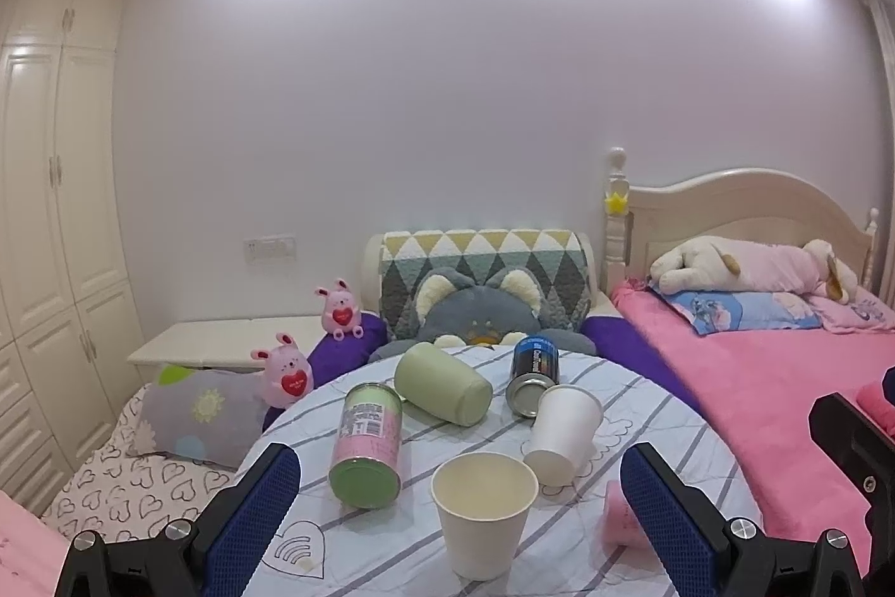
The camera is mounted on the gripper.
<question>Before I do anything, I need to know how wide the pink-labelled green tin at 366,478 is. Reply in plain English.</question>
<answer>The real-world width of the pink-labelled green tin at 366,478 is close to 5.8 cm.</answer>
